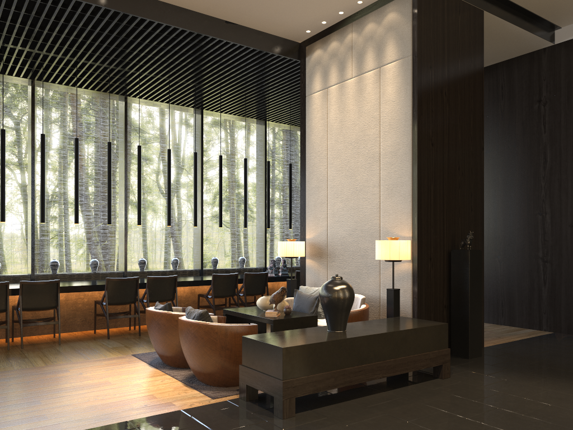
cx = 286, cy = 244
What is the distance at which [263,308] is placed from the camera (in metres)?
5.57

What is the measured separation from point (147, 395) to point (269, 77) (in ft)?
18.3

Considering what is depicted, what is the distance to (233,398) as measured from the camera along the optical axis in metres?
4.06

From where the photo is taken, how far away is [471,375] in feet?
15.7

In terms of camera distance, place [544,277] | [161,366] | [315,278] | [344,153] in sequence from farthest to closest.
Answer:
[544,277] → [315,278] → [344,153] → [161,366]

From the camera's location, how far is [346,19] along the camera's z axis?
6.36 m

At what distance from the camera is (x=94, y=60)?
7793mm

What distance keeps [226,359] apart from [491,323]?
17.5 feet

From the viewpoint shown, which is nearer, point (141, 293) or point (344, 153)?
point (344, 153)

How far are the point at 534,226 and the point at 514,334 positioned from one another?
1667 millimetres

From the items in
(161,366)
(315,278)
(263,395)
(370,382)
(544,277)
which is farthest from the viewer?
(544,277)

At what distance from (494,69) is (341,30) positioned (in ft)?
9.92

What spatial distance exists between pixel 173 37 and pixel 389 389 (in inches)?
217

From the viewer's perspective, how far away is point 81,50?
266 inches

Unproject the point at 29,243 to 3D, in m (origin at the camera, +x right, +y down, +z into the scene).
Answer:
(-4.16, -0.02, 8.02)

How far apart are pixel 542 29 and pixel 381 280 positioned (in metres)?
4.39

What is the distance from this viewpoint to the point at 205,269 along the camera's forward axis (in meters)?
9.86

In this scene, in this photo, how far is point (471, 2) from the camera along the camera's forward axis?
19.7 feet

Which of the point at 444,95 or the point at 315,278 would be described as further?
the point at 315,278

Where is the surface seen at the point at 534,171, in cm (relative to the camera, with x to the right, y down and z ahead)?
(372, -110, 743)

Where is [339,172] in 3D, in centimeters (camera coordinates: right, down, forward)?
(69, -94, 649)

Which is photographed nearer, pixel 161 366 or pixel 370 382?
pixel 370 382

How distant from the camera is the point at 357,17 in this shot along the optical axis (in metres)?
6.22
